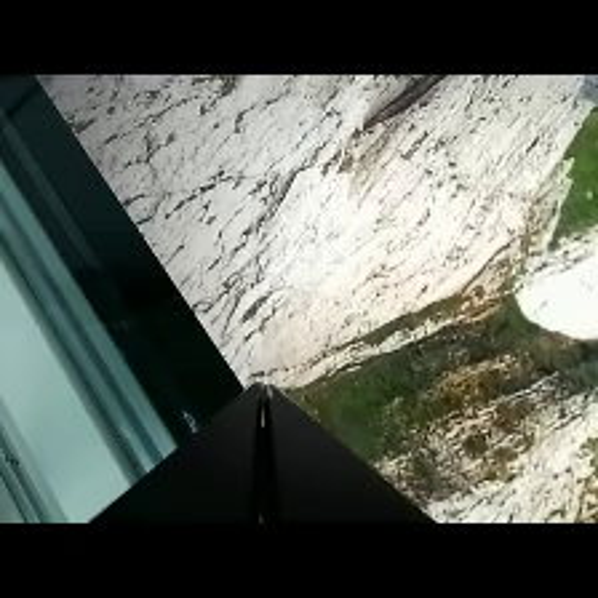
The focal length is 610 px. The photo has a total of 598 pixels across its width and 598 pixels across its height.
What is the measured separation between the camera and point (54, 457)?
0.477m

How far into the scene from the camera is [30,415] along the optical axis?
0.490 m

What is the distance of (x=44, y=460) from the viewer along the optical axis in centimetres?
48.1

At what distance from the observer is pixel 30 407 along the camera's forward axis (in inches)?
19.32

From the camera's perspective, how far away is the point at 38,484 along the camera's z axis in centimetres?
48.0

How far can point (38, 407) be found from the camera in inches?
19.22

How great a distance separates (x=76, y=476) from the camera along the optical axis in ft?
1.538

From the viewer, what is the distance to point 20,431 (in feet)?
1.613
